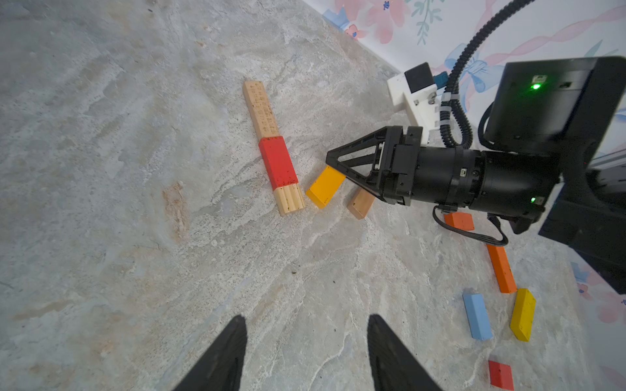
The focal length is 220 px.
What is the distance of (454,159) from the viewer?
0.21 metres

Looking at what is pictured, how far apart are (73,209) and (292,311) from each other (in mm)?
212

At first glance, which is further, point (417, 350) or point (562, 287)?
point (562, 287)

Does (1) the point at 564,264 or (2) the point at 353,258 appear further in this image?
(1) the point at 564,264

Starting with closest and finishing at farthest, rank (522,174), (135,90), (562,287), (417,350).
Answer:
1. (522,174)
2. (135,90)
3. (417,350)
4. (562,287)

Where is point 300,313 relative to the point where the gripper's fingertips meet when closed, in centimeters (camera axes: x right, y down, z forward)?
(-0.9, 6.4, 14.0)

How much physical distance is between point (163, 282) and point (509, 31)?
0.66 m

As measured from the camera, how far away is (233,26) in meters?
0.30

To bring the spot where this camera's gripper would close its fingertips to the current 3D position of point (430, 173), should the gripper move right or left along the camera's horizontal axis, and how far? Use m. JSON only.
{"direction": "right", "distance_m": 0.120}

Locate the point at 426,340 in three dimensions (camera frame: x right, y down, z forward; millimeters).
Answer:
(161, 181, 298)

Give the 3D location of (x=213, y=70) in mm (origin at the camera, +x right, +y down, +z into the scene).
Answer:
(-118, -149, 271)

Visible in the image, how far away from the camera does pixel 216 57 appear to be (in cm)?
27.9

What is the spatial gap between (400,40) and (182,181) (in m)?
0.49

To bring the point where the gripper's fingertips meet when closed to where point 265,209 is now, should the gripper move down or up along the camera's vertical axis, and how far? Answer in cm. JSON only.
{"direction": "up", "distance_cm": 3.9}

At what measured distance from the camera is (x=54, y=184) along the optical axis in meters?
0.18

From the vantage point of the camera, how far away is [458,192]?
0.688ft

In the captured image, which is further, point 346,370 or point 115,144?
point 346,370

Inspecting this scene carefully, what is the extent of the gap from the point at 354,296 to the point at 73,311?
25.8 centimetres

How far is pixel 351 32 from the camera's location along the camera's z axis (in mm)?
449

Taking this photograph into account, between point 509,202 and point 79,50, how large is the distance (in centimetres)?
42.5

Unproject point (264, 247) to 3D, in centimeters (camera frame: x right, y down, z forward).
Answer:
(-4.8, 4.9, 23.9)

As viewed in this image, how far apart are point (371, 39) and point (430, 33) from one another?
111mm

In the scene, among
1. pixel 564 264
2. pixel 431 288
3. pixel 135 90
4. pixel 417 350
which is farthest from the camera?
pixel 564 264

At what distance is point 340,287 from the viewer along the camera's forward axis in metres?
0.26

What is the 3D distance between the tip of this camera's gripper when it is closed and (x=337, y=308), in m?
0.18

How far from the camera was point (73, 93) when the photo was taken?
202mm

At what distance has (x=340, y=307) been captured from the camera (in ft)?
0.84
